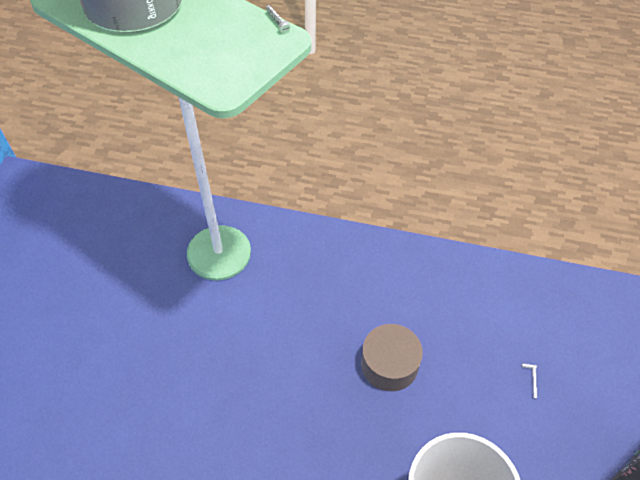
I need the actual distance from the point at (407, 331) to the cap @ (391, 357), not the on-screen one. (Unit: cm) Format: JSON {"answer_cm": 3.0}
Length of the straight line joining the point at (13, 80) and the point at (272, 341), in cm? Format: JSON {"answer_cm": 152.6}
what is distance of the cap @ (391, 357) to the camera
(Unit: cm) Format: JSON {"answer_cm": 57.9}
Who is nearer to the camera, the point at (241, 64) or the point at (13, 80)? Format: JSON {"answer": "point at (241, 64)"}
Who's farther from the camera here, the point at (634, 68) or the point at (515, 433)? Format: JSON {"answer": "point at (634, 68)"}
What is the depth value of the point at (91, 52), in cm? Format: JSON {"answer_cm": 187.8}
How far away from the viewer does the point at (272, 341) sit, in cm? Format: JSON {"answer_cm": 62.0}
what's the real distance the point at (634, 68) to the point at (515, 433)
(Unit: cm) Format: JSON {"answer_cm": 159.0}
